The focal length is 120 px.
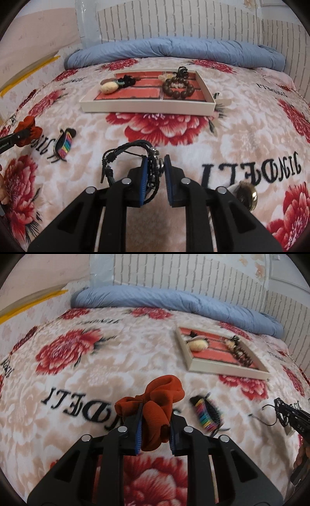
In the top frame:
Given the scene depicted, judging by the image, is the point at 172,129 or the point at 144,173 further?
the point at 172,129

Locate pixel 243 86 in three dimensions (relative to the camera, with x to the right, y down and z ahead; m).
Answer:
(0.354, -0.166, 0.366)

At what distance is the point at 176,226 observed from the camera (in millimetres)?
101

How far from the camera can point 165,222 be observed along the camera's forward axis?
0.352 feet

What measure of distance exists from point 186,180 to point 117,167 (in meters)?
0.128

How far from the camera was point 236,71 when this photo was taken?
54.1 cm

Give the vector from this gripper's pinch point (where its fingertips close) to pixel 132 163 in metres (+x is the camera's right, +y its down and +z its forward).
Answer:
(-0.036, 0.020, 0.048)

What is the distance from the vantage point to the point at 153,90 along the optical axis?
1.125 ft

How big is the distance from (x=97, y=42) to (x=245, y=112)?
5.006 feet

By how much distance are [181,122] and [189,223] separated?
21.4 centimetres

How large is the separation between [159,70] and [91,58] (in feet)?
2.436

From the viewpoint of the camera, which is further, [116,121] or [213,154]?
[116,121]

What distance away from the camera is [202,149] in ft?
0.627

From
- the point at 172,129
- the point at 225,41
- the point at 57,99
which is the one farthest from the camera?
the point at 225,41

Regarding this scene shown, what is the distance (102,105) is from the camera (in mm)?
264

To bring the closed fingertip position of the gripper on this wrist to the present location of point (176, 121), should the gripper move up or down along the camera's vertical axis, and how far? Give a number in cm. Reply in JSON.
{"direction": "up", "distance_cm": 4.8}

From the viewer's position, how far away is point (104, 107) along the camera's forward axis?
0.880 ft

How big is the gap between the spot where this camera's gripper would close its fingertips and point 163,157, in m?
0.058

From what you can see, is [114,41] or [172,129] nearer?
[172,129]

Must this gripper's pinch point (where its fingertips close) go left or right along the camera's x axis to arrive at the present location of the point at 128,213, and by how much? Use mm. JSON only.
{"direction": "left", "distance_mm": 35}

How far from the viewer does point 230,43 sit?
1.998 ft

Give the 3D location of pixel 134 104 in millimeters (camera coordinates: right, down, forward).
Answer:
(-44, -48, 254)

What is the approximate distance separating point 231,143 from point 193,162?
0.290 ft

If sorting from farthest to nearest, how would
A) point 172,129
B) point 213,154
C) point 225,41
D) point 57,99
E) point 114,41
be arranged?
point 114,41 → point 225,41 → point 57,99 → point 172,129 → point 213,154

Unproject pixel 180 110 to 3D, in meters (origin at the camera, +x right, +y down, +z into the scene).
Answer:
(0.054, -0.036, 0.250)

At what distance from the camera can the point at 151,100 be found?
0.242 metres

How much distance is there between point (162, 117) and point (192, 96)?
122 mm
